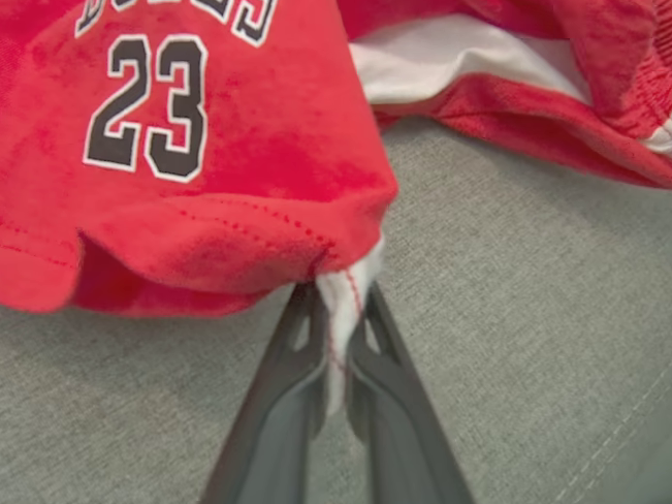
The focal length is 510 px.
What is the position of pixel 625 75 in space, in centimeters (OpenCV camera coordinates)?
(8.4, -5.1, 14.9)

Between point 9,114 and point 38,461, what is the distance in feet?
0.273

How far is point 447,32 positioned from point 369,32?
2.5 cm

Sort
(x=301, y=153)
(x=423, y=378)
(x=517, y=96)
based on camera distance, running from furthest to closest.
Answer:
1. (x=517, y=96)
2. (x=423, y=378)
3. (x=301, y=153)

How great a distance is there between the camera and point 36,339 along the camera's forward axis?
120 millimetres

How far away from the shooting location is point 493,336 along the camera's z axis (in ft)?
0.502

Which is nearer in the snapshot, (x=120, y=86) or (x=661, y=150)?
(x=120, y=86)

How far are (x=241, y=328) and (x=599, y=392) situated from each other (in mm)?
113

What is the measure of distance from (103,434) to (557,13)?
0.163m

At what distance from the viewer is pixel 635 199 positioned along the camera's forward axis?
194 mm

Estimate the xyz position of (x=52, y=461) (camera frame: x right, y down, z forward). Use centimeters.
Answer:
(-6.4, 4.7, 10.9)

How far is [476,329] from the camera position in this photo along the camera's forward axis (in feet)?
0.498

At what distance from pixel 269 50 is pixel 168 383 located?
81 millimetres

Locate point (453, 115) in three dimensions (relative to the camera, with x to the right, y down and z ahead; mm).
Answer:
(41, -48, 178)

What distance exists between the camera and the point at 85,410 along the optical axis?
0.115 meters

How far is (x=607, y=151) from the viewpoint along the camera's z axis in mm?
162

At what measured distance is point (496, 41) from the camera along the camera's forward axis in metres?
0.157

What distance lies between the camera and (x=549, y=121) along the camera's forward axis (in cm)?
16.9

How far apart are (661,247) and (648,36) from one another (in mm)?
82

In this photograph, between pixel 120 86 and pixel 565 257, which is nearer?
pixel 120 86

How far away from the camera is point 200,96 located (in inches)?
4.22

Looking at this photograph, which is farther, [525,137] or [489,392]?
[525,137]

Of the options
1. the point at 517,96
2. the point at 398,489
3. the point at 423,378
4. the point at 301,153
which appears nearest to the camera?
the point at 398,489
